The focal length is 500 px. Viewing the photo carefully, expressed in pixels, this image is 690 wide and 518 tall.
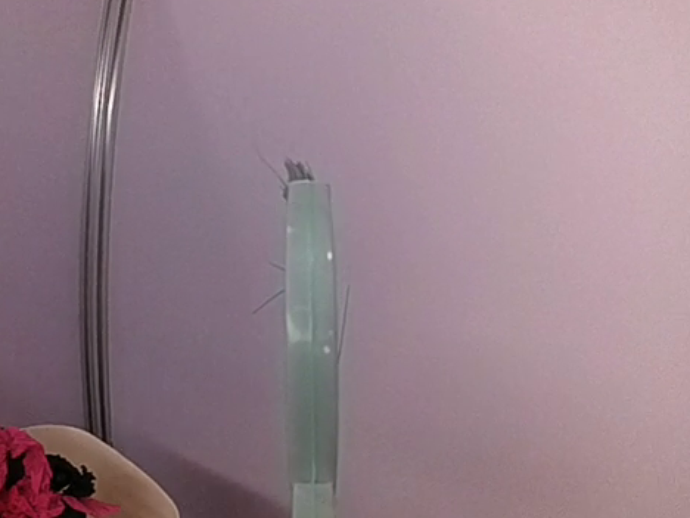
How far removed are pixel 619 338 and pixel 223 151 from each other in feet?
1.533

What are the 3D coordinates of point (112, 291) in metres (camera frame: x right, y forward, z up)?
(-0.336, 0.670, -0.045)

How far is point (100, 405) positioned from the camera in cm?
68.9

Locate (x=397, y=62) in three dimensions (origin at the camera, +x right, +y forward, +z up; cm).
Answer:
(5.4, 47.1, 19.5)

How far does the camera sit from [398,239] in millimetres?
486

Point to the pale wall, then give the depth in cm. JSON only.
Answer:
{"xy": [563, 226], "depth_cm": 41.8}

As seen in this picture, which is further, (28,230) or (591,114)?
(28,230)

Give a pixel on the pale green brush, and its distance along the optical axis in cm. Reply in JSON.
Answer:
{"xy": [310, 329], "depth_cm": 8.9}

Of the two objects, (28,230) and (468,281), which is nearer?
(468,281)

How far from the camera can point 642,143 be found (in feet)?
1.252

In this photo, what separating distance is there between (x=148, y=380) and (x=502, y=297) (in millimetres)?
486

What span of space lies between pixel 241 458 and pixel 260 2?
55.6 centimetres

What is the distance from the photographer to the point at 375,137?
487 millimetres

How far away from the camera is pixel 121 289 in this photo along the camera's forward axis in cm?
66.1

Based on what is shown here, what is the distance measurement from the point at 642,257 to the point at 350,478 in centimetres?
37.7

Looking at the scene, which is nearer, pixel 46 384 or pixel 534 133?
pixel 534 133

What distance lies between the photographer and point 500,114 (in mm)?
434

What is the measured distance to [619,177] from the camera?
0.393m

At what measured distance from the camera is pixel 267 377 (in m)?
0.560
